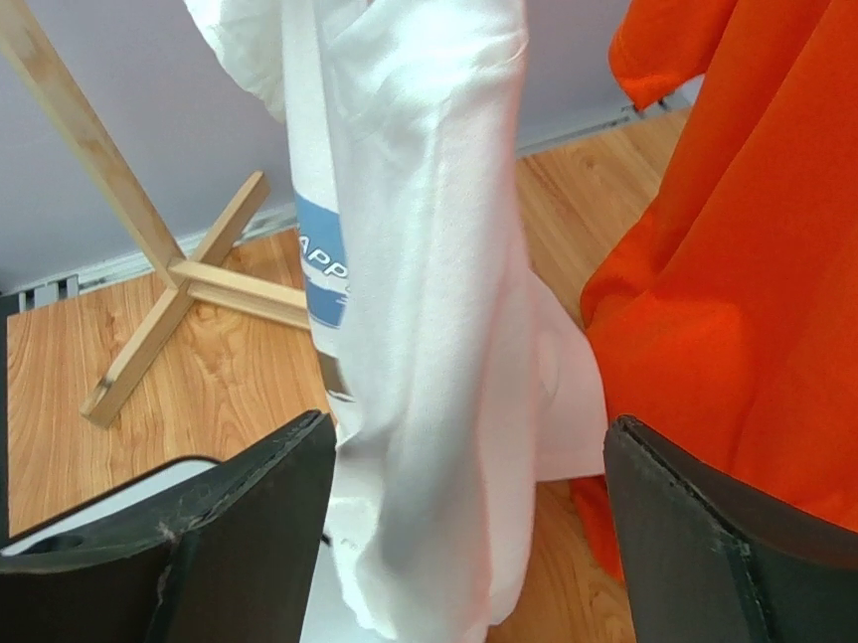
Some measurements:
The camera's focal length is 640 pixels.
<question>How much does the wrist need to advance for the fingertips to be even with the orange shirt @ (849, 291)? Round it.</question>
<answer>12 cm</answer>
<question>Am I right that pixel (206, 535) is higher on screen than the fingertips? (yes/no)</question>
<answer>no</answer>
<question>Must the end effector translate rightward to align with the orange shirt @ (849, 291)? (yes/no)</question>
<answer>yes</answer>
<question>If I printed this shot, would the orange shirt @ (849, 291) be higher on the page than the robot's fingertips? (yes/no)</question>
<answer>yes</answer>
